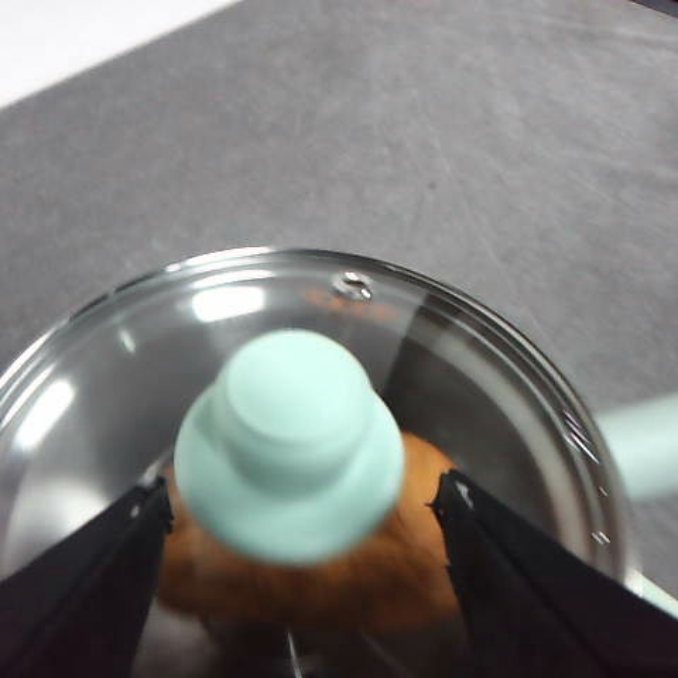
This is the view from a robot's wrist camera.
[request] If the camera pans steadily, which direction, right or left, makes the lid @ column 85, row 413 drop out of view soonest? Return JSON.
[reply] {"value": "right"}
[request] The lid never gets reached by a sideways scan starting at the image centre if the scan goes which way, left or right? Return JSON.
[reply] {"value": "right"}
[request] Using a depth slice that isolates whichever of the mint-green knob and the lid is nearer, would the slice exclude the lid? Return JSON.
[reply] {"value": "yes"}
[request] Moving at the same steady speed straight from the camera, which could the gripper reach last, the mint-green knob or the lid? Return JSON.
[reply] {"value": "the lid"}
